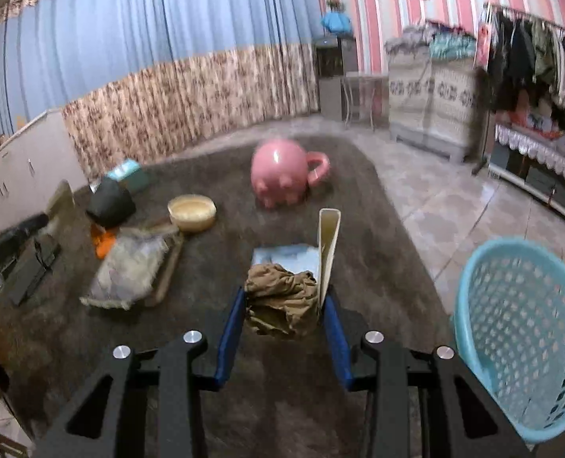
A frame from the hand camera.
farther from camera (the spot at <361, 257> vs the spot at <201, 51>) - The spot at <201, 51>.
depth order the spot at <393, 141> vs the spot at <268, 255> - farther - The spot at <393, 141>.
depth to the spot at <339, 111> - 2.45 metres.
range to the spot at <229, 182> - 0.37 metres.
distance from camera to the spot at <398, 142> - 1.86 metres.
